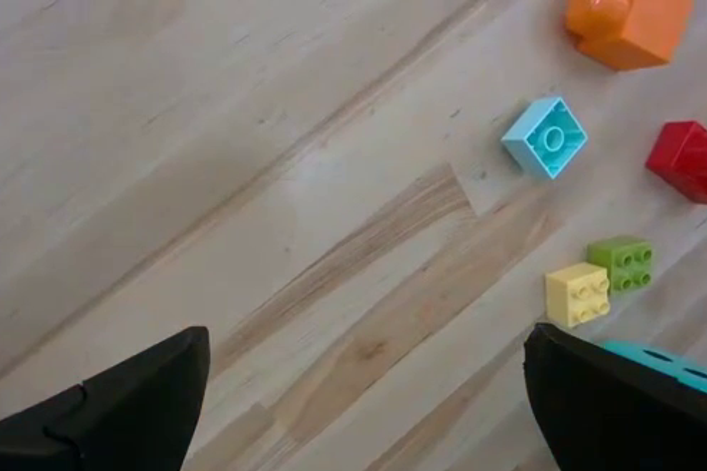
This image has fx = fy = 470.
- After mirroring the image horizontally, which of the two has the smaller x coordinate, the red block seen at 699,159 or the light blue block seen at 543,141?
= the red block
- If I nudge the red block seen at 699,159 closer to the light blue block seen at 543,141, which way does it travel in the photo, left or right?
= left
- Which gripper side, left or right, should face the green block seen at 623,252 for a sideways push, as the camera sees it?
= right
